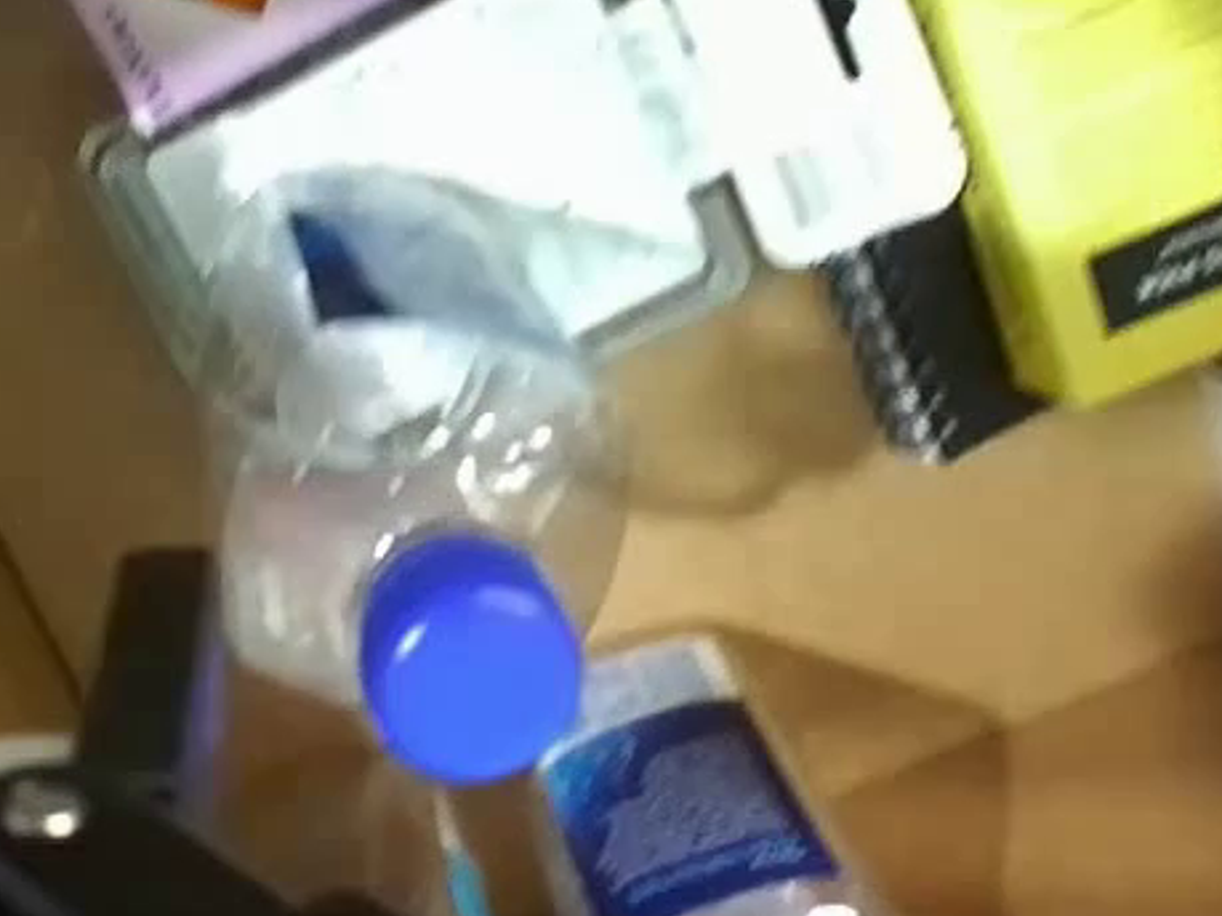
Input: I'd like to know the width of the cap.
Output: 30 millimetres
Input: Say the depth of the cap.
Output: 262 millimetres
